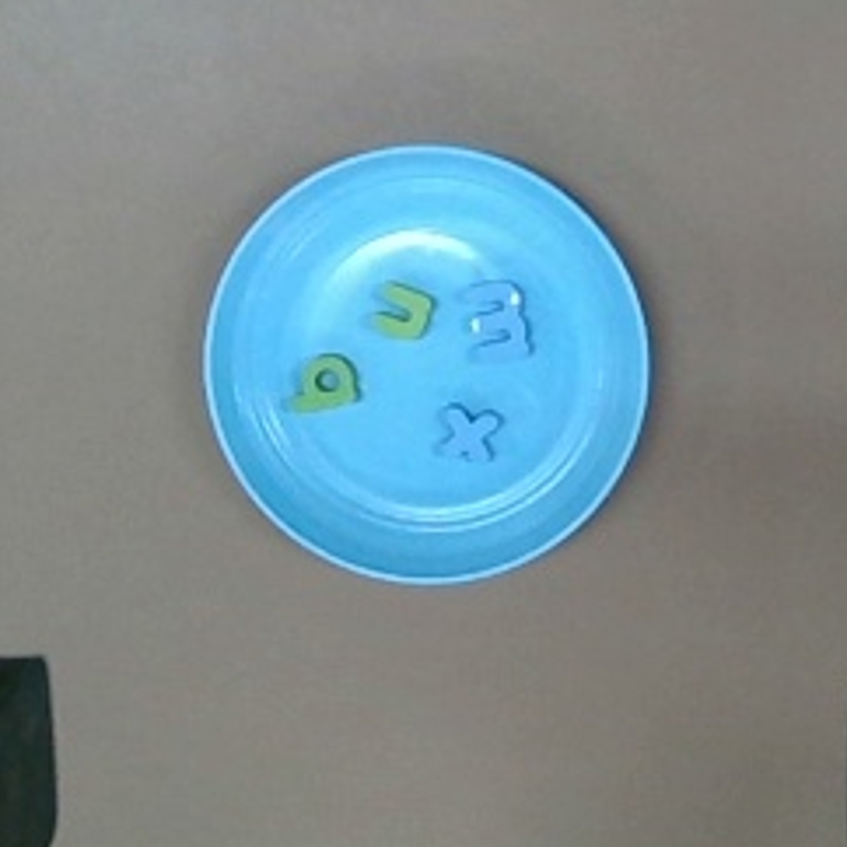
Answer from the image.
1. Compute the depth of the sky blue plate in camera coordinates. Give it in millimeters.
627mm
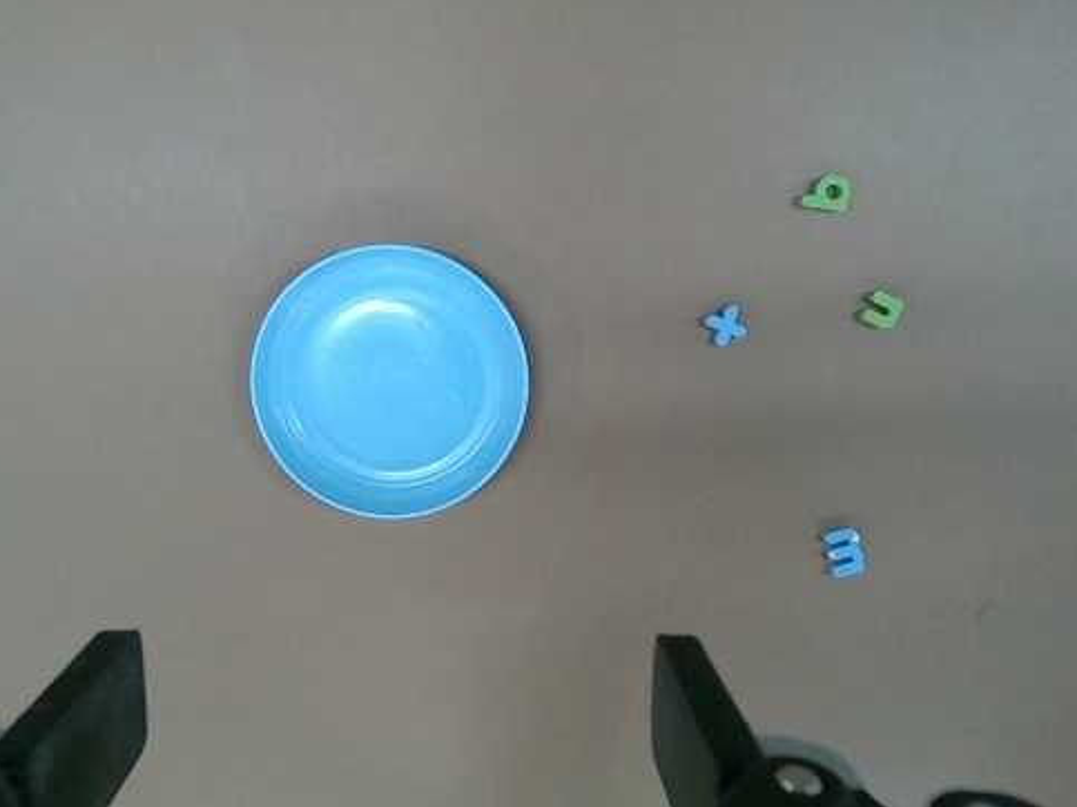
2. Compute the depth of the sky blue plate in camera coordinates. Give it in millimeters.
636mm
